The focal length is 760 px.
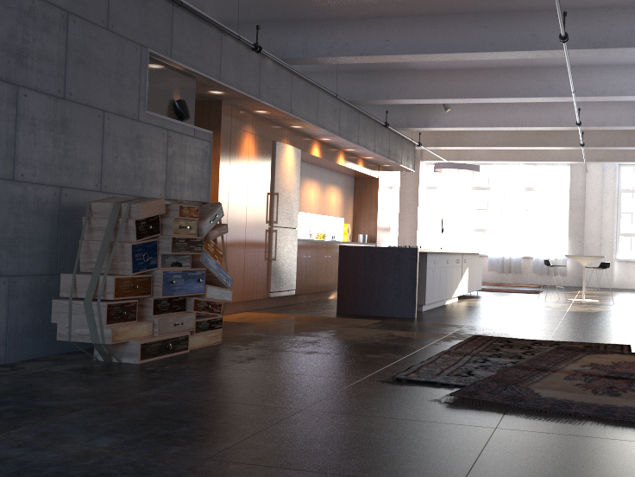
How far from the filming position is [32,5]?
596 cm

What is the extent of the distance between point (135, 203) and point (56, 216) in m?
0.68

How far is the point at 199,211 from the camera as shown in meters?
7.04

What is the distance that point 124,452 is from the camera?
3458mm

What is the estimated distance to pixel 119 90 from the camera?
22.9 feet

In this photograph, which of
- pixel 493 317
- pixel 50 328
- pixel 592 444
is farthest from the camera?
pixel 493 317

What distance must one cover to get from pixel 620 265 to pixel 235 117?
16.0 meters

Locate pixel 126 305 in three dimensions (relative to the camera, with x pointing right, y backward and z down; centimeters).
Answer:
(-144, -600, 51)

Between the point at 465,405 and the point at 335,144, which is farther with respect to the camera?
the point at 335,144

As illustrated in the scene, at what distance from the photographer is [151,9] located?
7.39m

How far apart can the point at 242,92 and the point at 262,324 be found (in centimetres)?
274

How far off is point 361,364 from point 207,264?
1.78 m

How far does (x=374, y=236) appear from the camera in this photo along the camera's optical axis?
53.5ft

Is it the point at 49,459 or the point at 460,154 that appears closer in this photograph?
the point at 49,459

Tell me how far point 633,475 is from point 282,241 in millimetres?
8600

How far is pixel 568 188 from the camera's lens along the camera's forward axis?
898 inches

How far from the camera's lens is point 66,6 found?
631 centimetres

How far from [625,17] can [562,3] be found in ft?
2.61

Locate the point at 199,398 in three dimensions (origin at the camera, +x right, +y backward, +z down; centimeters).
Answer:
(-70, -465, 95)

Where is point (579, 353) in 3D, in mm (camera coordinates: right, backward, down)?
(2403, -6821, 1061)

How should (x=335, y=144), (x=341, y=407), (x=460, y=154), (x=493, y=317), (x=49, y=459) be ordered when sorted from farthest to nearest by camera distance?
(x=460, y=154) → (x=335, y=144) → (x=493, y=317) → (x=341, y=407) → (x=49, y=459)

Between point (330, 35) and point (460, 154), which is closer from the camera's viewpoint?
point (330, 35)

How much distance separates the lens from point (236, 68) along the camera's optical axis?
9030 millimetres
